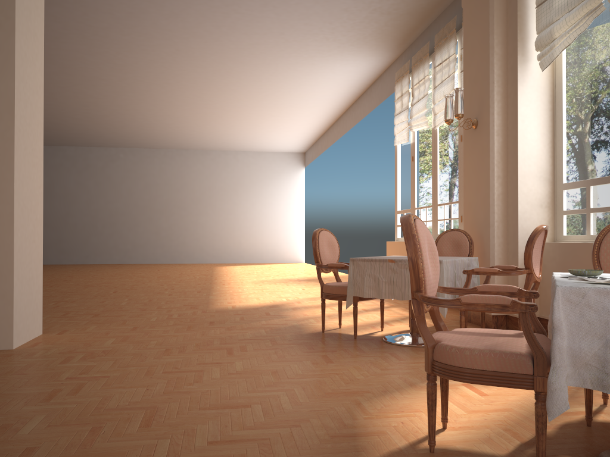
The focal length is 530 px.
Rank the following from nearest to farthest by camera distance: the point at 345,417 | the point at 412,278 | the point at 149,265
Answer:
1. the point at 412,278
2. the point at 345,417
3. the point at 149,265

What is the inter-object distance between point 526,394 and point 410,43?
696 centimetres

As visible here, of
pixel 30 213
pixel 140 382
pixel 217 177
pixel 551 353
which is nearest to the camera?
pixel 551 353

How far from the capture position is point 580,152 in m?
4.40

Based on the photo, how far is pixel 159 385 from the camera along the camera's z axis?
2.96 metres

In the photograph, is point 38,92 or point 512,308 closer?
point 512,308

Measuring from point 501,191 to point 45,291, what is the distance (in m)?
7.07

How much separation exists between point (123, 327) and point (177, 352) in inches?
52.9

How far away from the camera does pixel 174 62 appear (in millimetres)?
9464

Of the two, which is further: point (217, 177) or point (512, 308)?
point (217, 177)

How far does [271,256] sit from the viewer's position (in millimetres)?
18945

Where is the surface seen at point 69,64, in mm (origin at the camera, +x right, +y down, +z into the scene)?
(-4264, -3087, 9561)

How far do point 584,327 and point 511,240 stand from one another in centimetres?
336

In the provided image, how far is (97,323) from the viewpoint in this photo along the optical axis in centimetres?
519

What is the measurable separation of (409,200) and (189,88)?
5534 mm

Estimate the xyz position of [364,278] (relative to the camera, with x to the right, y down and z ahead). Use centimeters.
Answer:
(46, 34, 412)

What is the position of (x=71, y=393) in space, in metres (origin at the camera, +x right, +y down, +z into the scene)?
(-1.25, 0.85, 2.82)

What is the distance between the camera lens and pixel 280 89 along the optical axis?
11.1 metres

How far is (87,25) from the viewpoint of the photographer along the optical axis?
7.81m

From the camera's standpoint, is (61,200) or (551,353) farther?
(61,200)

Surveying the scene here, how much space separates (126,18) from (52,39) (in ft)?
5.44

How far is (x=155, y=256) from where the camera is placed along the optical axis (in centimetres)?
1829

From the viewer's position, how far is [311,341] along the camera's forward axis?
4249 millimetres
